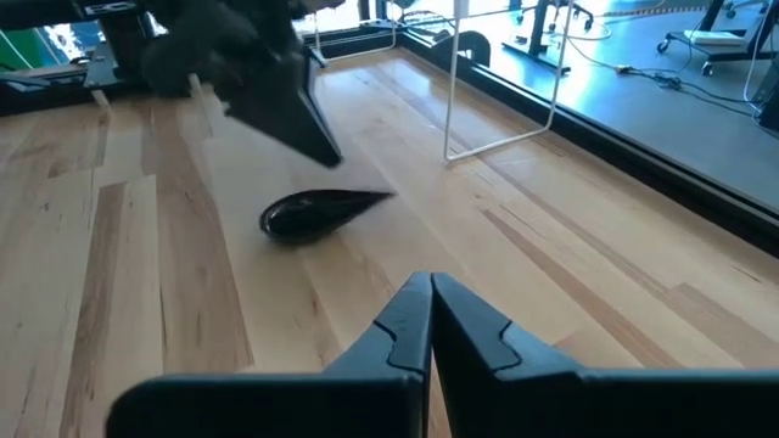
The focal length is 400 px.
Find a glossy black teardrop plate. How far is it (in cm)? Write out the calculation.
Position in the image: (307, 214)
Endpoints: (266, 232), (370, 191)
Apparent size = sqrt((370 - 266)^2 + (232 - 191)^2) = 112 px
True size ≈ 7.9 cm
Distance = focal length * true size / apparent size = 400 * 7.9 / 112 = 28.2 cm
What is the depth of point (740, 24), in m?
3.12
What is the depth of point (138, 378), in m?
0.20
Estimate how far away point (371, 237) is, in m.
0.28
